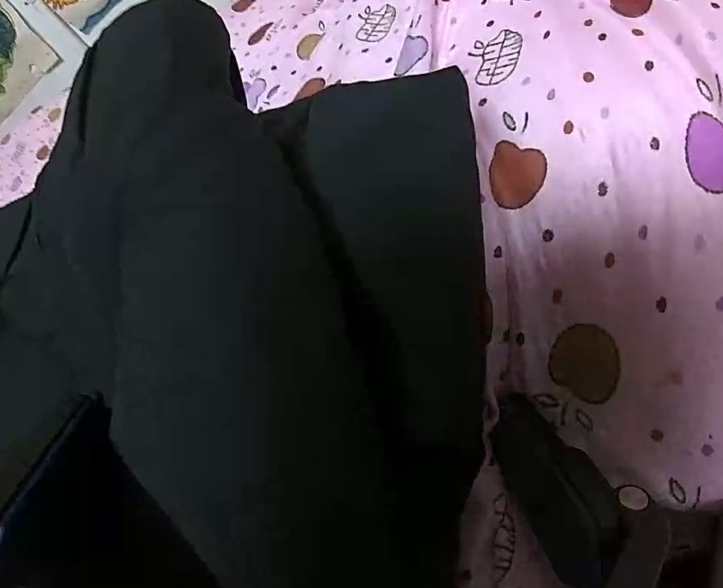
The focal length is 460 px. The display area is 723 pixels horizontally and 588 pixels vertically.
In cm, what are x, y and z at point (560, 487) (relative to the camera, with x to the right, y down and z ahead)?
(3.8, 3.6, 7.5)

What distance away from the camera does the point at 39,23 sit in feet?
1.44

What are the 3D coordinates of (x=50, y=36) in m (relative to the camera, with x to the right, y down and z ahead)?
(-0.424, -0.363, 0.457)

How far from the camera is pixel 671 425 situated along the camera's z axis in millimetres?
81

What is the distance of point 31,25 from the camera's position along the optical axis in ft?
1.44

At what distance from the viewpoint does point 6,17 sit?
0.42m

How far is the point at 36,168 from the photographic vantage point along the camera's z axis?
0.33 metres

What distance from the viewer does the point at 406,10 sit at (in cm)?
14.9

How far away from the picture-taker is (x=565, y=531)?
0.232ft

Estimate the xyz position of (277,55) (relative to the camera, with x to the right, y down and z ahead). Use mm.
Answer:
(-38, -116, 200)

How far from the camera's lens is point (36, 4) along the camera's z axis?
1.350ft

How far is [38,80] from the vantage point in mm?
513
